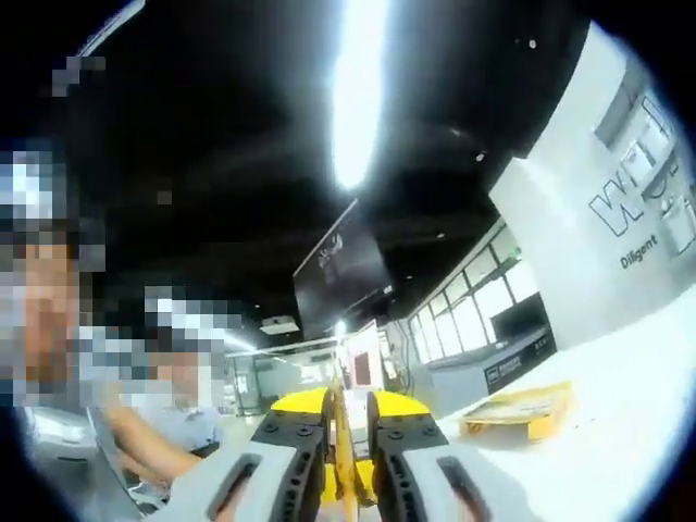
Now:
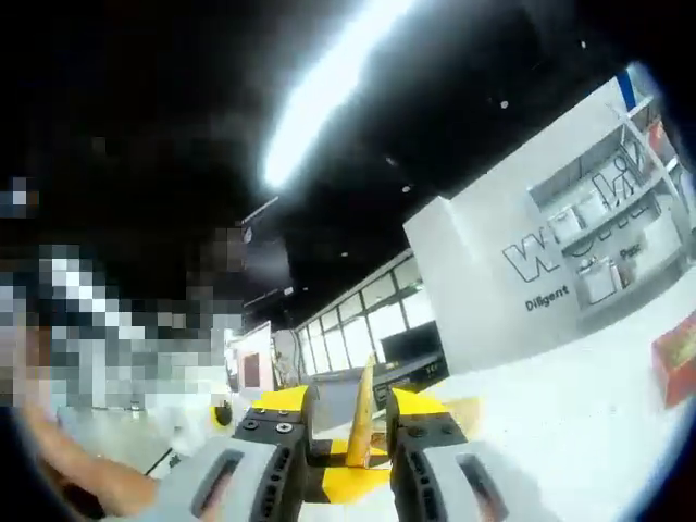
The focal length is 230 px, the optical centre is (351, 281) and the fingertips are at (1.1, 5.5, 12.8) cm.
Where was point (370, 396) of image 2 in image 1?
[482, 381]
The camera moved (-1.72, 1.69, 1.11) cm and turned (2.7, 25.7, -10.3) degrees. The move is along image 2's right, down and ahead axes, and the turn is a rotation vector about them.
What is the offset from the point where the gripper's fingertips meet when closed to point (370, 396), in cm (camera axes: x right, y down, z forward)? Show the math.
Same point in image 1: (482, 381)
Lens distortion: too large to triangulate
Depth ≈ 11.0 cm
Right of the camera ≈ 1.0 cm
Down from the camera ≈ 6.1 cm
Offset = (right, down, depth) − fingertips = (1.0, 6.1, 11.0) − (1.1, 5.5, 12.8) = (-0.1, 0.6, -1.8) cm
Would the fingertips close on that exact spot? yes
